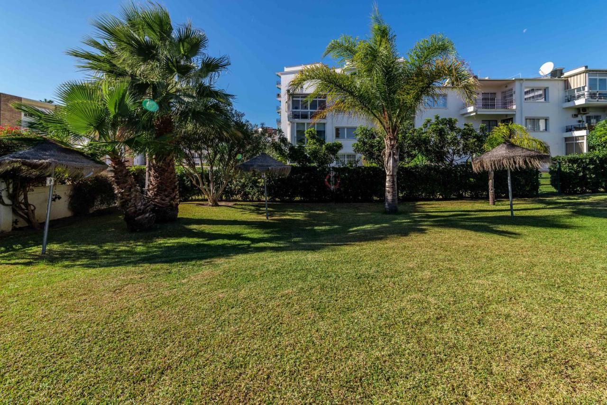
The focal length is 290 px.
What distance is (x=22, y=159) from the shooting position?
6.27 m

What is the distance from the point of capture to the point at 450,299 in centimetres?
356

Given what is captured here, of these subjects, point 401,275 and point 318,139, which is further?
point 318,139

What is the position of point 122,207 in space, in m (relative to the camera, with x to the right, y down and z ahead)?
(-5.20, 0.14, 8.23)

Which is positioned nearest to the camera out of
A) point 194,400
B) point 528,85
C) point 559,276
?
point 194,400

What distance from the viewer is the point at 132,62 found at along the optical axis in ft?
28.8

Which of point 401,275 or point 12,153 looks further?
point 12,153

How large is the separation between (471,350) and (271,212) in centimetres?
1056

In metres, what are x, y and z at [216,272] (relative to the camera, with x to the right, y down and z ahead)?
(-1.46, 1.18, 4.81)

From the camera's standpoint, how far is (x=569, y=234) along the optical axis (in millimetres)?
6664

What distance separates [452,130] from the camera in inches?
642

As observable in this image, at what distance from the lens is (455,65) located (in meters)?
9.96

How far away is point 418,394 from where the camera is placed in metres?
2.10

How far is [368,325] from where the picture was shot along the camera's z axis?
120 inches

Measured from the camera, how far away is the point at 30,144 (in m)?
7.60

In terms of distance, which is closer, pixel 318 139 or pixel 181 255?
pixel 181 255

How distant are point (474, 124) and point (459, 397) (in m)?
31.9

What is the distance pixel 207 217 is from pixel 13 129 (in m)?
6.29

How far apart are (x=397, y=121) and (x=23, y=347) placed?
11649 millimetres

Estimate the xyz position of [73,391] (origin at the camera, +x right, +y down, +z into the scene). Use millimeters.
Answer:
(-1748, 1438, 2182)

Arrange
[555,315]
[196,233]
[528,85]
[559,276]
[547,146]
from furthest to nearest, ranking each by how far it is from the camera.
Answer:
1. [528,85]
2. [547,146]
3. [196,233]
4. [559,276]
5. [555,315]

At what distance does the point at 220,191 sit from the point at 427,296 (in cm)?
1249

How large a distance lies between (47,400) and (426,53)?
12304 millimetres
